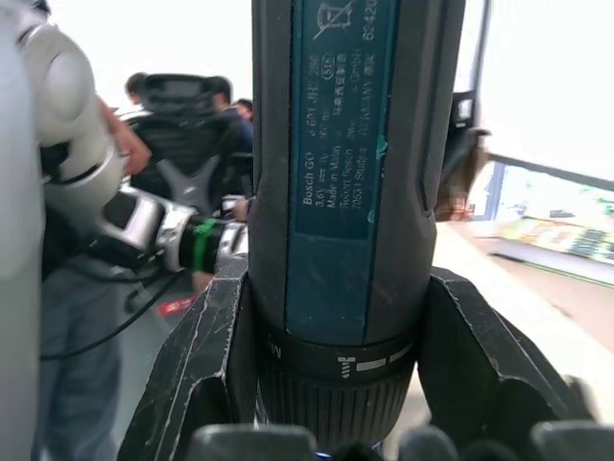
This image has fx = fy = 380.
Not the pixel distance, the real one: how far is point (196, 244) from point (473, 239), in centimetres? 51.4 cm
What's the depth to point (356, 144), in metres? 0.061 m
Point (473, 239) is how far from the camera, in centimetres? 67.7 cm
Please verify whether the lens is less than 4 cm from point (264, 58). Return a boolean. false
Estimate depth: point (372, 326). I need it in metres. 0.071 m
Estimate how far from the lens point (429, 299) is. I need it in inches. 3.2 in
